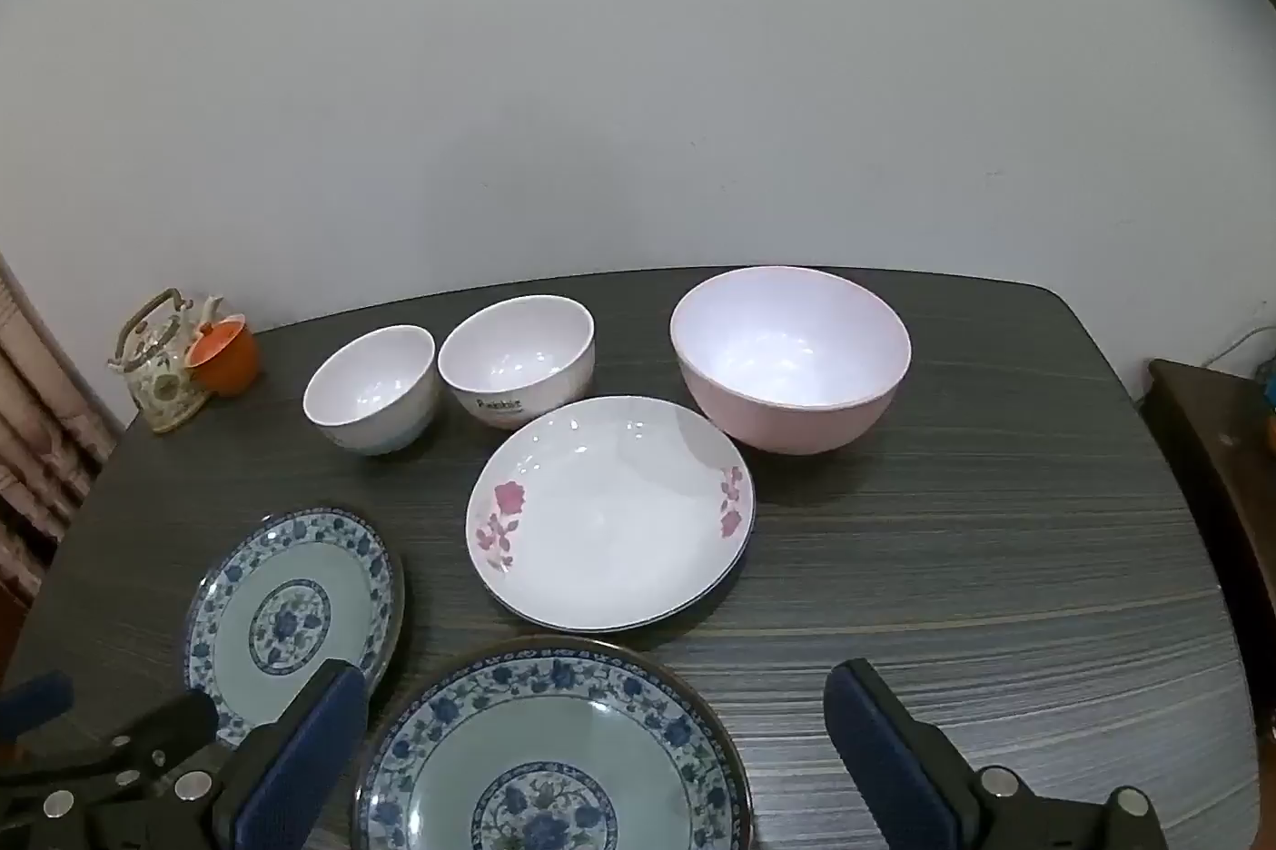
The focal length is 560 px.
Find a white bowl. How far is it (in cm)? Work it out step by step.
Location: (519, 356)
Edge pixels: (452, 390), (593, 323)
Size in pixels = √((593 − 452)² + (390 − 323)²) = 156 px
Actual size ≈ 11.5 cm
Distance from the camera = focal length × actual size ÷ size in pixels = 560 × 11.5 ÷ 156 = 41.3 cm
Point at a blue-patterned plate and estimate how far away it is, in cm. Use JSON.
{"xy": [550, 811], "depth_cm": 25.1}
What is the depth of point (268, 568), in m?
0.375
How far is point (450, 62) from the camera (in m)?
0.372
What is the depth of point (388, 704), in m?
0.305
